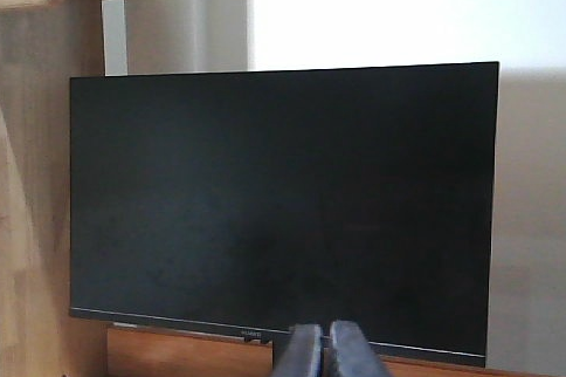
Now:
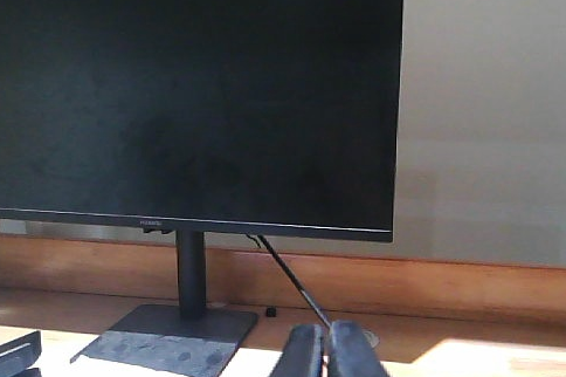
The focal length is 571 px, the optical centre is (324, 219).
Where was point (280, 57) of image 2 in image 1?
[376, 185]
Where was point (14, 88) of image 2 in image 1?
[140, 208]
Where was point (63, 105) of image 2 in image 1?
[181, 224]
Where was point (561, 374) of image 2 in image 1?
out of view
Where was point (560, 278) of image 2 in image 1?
out of view
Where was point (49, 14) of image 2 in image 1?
[174, 145]
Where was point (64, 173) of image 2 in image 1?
[177, 284]
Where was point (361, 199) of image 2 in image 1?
[455, 322]
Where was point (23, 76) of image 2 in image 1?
[149, 198]
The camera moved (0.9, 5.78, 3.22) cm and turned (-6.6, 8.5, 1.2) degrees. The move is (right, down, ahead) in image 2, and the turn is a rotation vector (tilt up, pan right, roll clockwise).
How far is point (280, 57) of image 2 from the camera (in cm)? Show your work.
In image 1: (376, 185)
Lens distortion: small
Corrected for the turn = (376, 185) rotated by (6.6, -8.5, -1.2) degrees = (290, 118)
Shift in y = 118 − 57 = 61 px
Pixels from centre = 118 − 219 = -101 px
Depth = (focal length × move down − pixels from centre × move ahead) ÷ shift = (571 × 5.78 − (-101) × 3.22) ÷ 61 = (3300.38 − (-325.22)) ÷ 61 = 3625.6 ÷ 61 = 59.4 cm
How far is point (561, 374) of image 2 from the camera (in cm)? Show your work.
In image 1: out of view, so can't triangulate
Depth ≈ 66.4 cm
